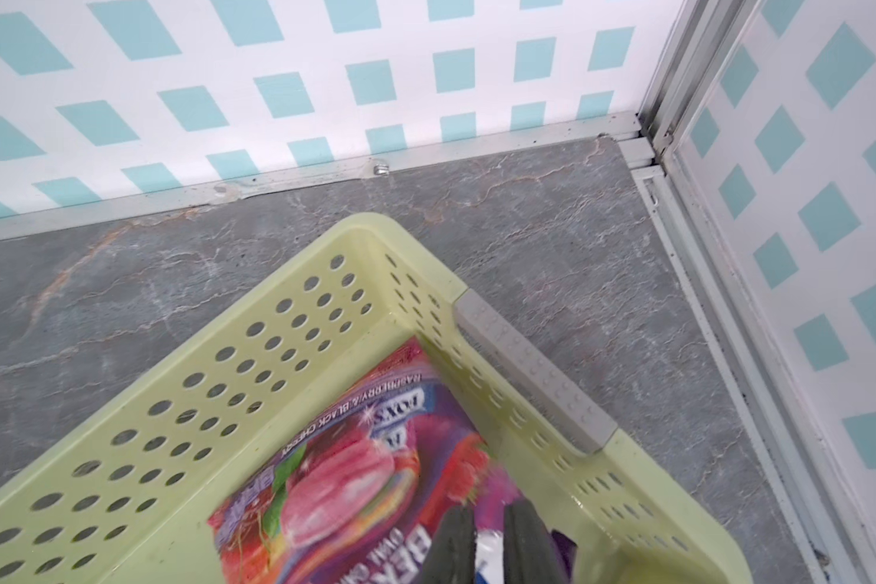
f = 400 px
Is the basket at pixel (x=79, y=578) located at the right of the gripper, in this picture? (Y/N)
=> N.
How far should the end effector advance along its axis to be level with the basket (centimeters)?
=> 5.0
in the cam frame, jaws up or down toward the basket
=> down
